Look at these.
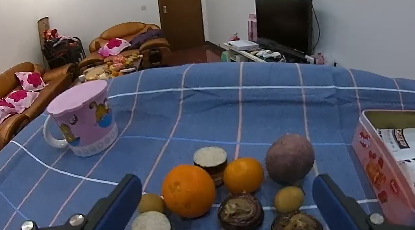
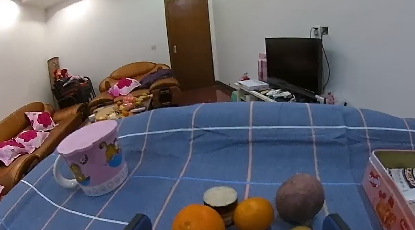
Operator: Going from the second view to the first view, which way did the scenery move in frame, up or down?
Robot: up
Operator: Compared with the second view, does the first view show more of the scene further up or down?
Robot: down
